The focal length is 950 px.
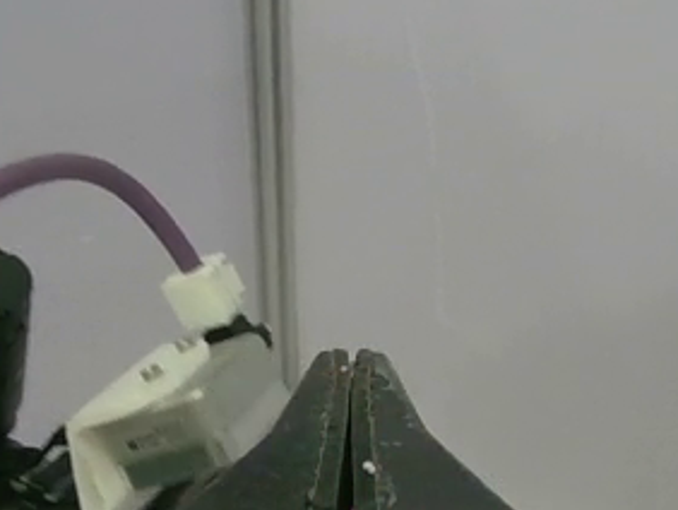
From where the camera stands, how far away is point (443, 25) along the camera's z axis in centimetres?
69.6

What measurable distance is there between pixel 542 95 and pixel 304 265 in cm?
39.3

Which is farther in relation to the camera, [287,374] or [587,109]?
[287,374]

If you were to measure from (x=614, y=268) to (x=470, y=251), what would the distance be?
14.3 centimetres

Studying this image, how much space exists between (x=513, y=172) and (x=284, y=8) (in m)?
0.286

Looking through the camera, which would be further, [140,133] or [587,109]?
[140,133]

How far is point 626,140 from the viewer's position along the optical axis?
23.57 inches

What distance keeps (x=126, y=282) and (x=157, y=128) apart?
0.500 feet

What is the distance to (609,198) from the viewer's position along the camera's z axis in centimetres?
62.4

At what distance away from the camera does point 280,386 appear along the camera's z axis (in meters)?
0.288

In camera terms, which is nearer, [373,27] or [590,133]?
[590,133]

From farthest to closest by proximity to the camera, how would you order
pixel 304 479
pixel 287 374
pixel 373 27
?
pixel 287 374 > pixel 373 27 > pixel 304 479

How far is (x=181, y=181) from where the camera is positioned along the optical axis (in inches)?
34.91

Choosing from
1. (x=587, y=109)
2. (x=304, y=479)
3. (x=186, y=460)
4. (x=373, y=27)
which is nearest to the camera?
(x=304, y=479)

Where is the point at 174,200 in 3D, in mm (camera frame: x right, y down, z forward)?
(-154, -51, 890)

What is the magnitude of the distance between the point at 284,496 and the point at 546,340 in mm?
652

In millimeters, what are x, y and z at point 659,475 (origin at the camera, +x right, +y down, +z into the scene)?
(231, 158, 670)

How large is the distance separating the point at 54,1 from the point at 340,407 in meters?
0.704

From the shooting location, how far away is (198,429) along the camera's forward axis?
0.254m

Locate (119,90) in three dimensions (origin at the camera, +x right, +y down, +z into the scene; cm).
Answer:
(-18.8, -14.1, 81.0)

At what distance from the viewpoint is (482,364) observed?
0.792 m

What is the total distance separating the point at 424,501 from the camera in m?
0.086

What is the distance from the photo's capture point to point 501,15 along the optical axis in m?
0.650
